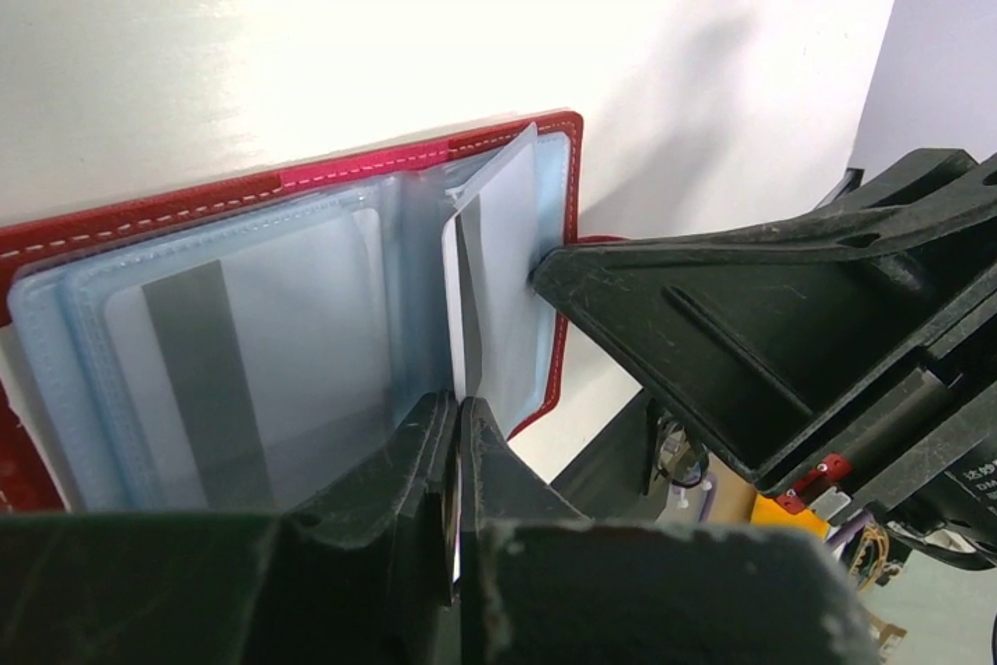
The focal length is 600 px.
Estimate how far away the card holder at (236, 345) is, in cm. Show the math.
Real span ≈ 7.7 cm
Edge pixels: (52, 422), (444, 306)
Span in pixels = sqrt((444 - 52)^2 + (422 - 306)^2) = 409 px
Depth = focal length * real span / span in pixels = 600 * 7.7 / 409 = 11.3 cm
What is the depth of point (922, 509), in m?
0.170
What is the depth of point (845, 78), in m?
0.407
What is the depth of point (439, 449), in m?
0.104
